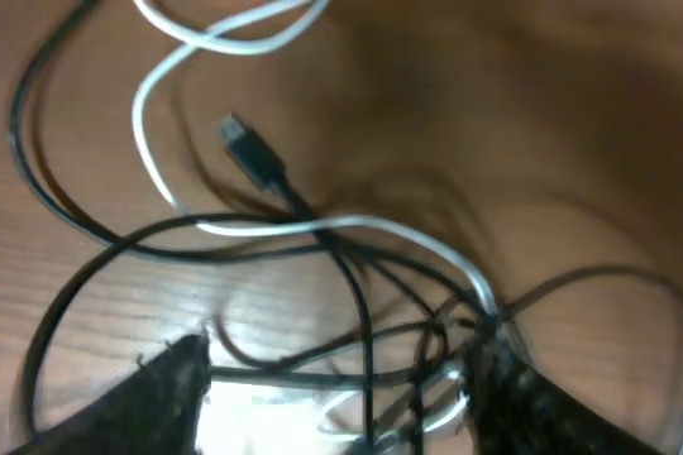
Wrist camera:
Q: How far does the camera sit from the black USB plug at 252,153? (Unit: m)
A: 0.202 metres
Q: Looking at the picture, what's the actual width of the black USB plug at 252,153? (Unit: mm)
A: 18 millimetres
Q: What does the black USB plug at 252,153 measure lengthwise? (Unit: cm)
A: 4.1 centimetres
